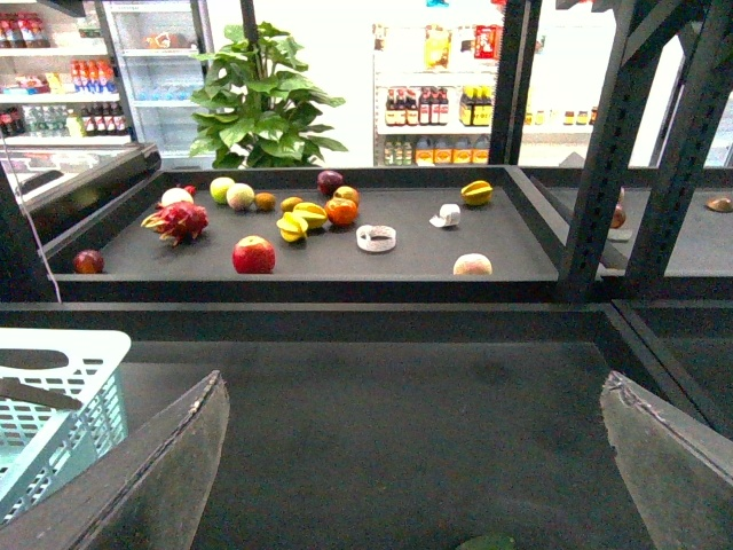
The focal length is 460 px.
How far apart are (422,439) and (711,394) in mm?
448

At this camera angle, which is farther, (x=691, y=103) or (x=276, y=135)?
(x=276, y=135)

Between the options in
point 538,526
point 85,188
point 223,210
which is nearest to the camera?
point 538,526

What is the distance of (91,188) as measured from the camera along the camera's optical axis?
1.146 metres

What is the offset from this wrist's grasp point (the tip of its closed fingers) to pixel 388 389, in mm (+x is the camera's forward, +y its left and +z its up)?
(612, -27, -147)

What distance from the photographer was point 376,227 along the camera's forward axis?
3.764 ft

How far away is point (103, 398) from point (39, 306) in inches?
16.43

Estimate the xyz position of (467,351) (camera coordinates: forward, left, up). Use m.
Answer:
(0.781, -0.173, -0.121)

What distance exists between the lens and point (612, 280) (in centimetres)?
84.3

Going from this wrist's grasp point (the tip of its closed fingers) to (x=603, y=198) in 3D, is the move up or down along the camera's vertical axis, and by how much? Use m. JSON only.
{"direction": "up", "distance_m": 0.151}

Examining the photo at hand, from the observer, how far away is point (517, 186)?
4.304 feet

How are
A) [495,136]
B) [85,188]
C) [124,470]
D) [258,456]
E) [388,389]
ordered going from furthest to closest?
[495,136] > [85,188] > [388,389] > [258,456] > [124,470]

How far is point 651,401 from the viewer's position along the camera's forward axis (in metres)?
0.085

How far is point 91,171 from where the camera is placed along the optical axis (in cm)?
119.4

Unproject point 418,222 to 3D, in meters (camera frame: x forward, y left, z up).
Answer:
(1.233, -0.140, 0.156)

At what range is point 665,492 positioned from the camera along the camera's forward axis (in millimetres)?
80

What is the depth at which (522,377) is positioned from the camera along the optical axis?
0.723 metres

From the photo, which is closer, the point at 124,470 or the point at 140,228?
the point at 124,470

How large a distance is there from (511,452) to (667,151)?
520 millimetres

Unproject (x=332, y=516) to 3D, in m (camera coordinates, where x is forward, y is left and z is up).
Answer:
(0.537, 0.040, -0.279)

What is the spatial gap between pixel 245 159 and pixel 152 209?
0.943 metres

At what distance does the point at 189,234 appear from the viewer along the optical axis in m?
1.141

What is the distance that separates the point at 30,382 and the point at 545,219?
3.390ft

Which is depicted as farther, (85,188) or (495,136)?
(495,136)

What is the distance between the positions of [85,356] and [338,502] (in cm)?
35.0

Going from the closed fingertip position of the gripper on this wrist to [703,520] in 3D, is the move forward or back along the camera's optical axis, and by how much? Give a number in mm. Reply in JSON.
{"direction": "back", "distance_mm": 28}

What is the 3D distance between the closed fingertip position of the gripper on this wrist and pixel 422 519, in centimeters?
50.6
